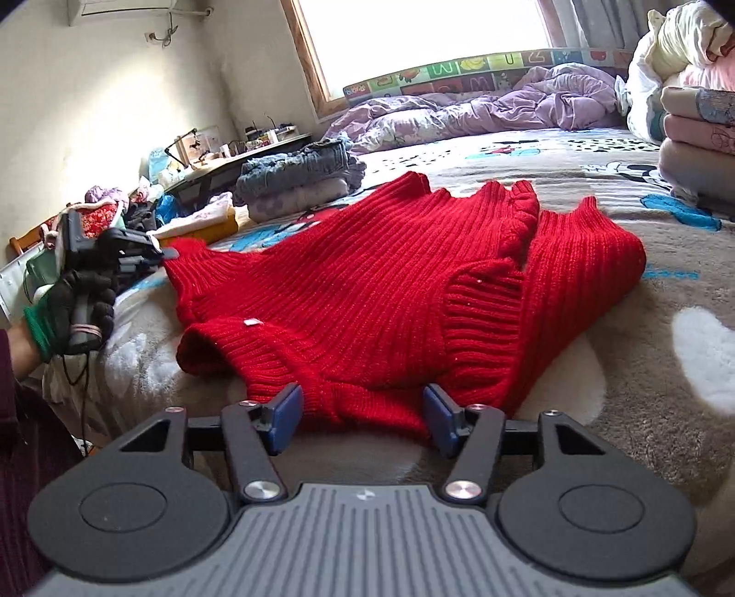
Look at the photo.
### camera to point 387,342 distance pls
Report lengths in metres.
Approx. 0.192 m.

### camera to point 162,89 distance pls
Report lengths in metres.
Approx. 1.678 m.

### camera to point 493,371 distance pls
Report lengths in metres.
Approx. 0.156 m.

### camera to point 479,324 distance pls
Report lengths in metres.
Approx. 0.176 m.

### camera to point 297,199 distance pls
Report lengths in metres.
Approx. 0.661 m.

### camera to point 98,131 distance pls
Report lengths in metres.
Approx. 1.345 m.

